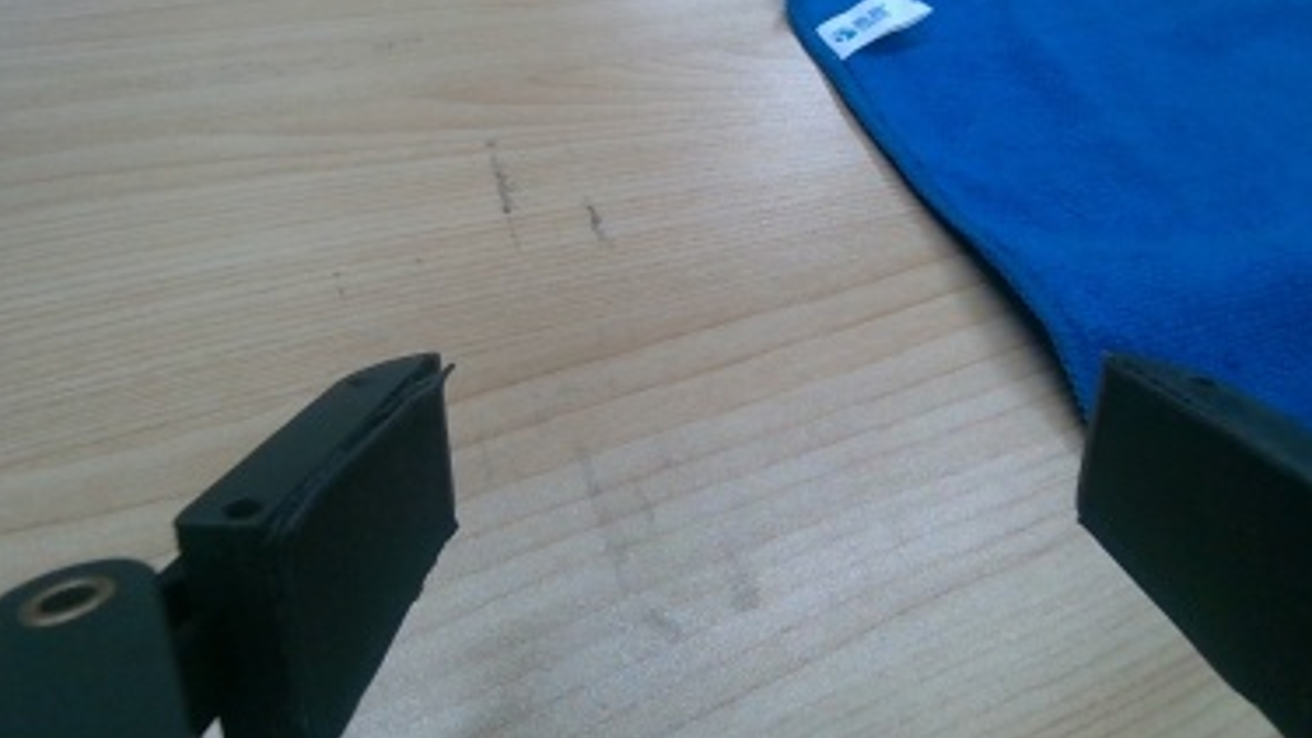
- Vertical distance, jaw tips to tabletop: 4.7 centimetres
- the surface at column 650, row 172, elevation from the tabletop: 0.0 centimetres
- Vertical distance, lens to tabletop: 14.2 centimetres
